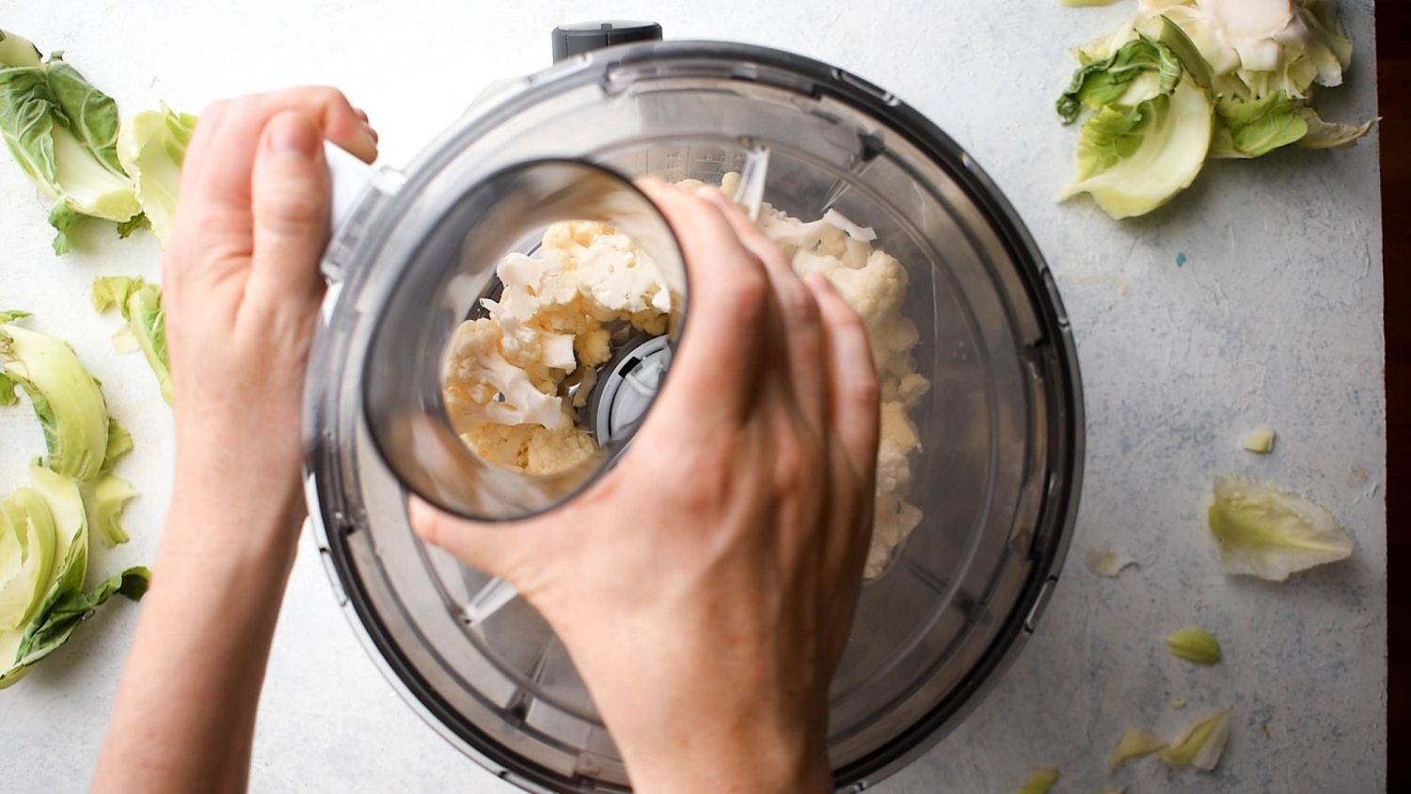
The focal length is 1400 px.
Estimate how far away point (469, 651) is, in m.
0.41
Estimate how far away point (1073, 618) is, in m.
0.48
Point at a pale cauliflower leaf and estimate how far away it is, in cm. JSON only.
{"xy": [1137, 129], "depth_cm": 47.3}
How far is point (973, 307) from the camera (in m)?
0.41
